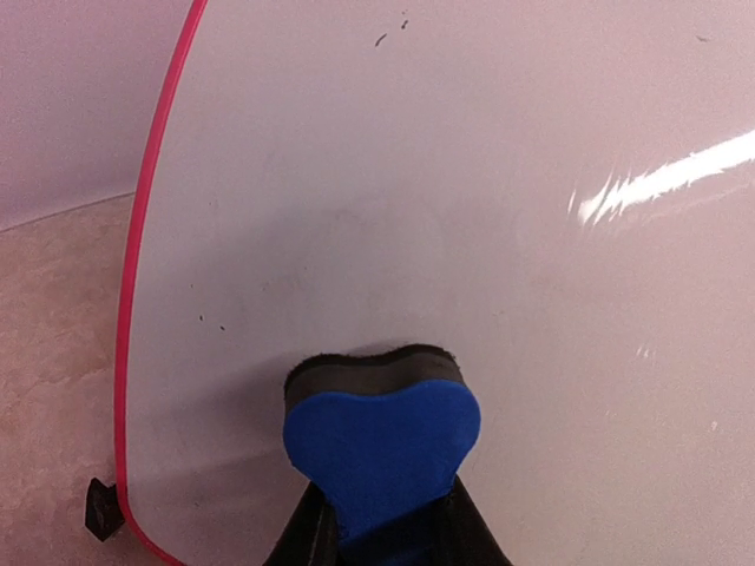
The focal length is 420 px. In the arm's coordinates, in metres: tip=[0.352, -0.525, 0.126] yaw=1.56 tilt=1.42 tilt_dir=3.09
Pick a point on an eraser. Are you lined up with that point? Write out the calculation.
Eraser: pixel (380, 454)
Spot straight below the gripper: (383, 489)
Gap right in the image ≈ -0.004 m
Gap up in the image ≈ 0.002 m
Image right, in the arm's axes = (cos(yaw), sin(yaw)) = (cos(1.56), sin(1.56)) = (0.011, 1.000)
Image up, in the arm's axes = (-sin(yaw), cos(yaw)) = (-1.000, 0.011)
Move = gap right * image right + gap up * image up = -0.004 * (0.011, 1.000) + 0.002 * (-1.000, 0.011) = (-0.002, -0.004) m
Target = tip + move = (0.352, -0.525) + (-0.002, -0.004) = (0.350, -0.529) m
Length of the move = sqrt((-0.002)^2 + (-0.004)^2) = 0.004 m
Lined up (within 0.02 m)? 0.004 < 0.02, so yes
